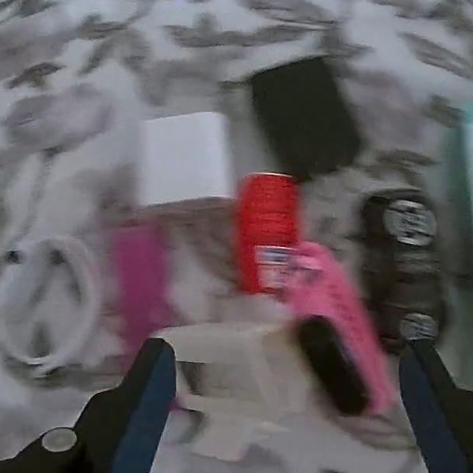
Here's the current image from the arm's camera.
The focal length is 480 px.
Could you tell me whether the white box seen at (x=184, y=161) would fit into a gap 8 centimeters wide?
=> Yes
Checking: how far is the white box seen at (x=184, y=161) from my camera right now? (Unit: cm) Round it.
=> ~19 centimeters
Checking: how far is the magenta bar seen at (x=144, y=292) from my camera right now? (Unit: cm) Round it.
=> ~19 centimeters
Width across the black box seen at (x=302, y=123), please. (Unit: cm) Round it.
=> ~4 centimeters
